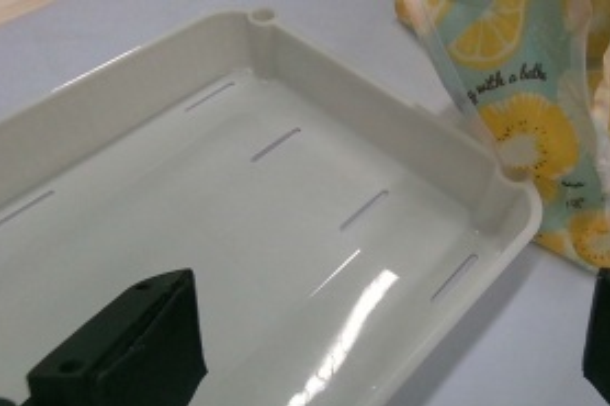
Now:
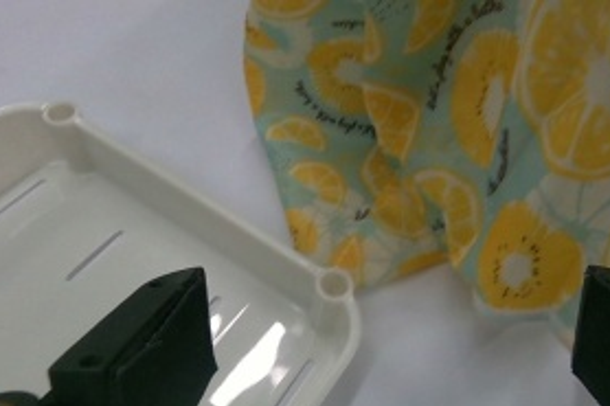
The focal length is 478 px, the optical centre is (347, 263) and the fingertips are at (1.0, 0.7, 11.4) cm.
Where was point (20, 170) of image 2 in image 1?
[216, 71]
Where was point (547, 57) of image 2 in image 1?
out of view
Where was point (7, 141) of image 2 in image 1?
[212, 41]
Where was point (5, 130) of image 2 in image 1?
[213, 30]
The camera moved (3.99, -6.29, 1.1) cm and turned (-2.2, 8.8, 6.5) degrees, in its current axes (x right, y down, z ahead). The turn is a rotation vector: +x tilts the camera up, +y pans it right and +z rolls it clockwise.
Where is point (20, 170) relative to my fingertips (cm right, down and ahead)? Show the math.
In image 1: (216, 71)
Lens distortion: small
With the camera's turn undone = (216, 71) rotated by (2.2, -8.8, -6.5) degrees = (106, 59)
Shift in y = 59 - 170 = -111 px
Pixels from centre = 59 - 263 = -204 px
Depth = (focal length * move down - pixels from centre * move ahead) / shift = (478 * (-6.29) - (-204) * 1.1) / (-111) = (-3006.62 - (-224.4)) / (-111) = -2782.22 / (-111) = 25.1 cm
Right of the camera ~ -17.3 cm
Down from the camera ~ -5.0 cm
Offset = (right, down, depth) - fingertips = (-17.3, -5.0, 25.1) - (1.0, 0.7, 11.4) = (-18.3, -5.7, 13.7) cm
If I closed now, would that point be between the fingertips? no
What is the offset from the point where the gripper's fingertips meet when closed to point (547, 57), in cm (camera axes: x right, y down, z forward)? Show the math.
In image 1: out of view, so can't triangulate
Depth ~ 13.6 cm
Right of the camera = (x - centre x) * depth / focal length = (547 - 347) * 13.6 / 478 = 5.7 cm
Down from the camera = (y - centre y) * depth / focal length = (57 - 263) * 13.6 / 478 = -5.9 cm
Offset = (right, down, depth) - fingertips = (5.7, -5.9, 13.6) - (1.0, 0.7, 11.4) = (4.7, -6.6, 2.2) cm
If I closed now, would that point be between the fingertips? no
